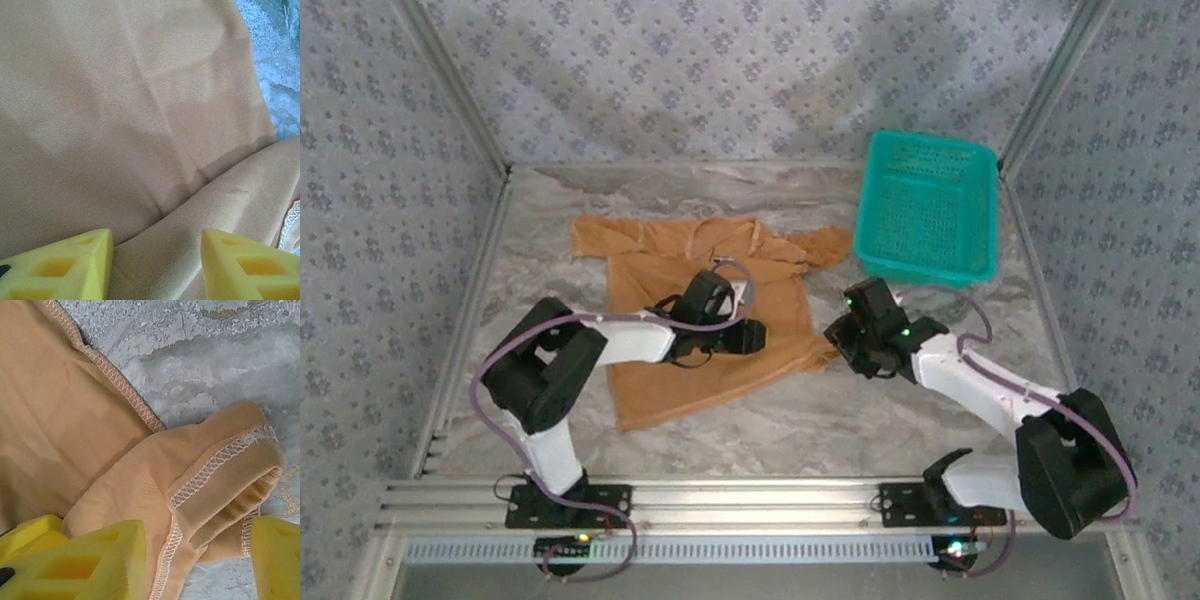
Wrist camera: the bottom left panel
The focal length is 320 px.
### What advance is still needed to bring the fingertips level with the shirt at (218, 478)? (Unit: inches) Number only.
1.1

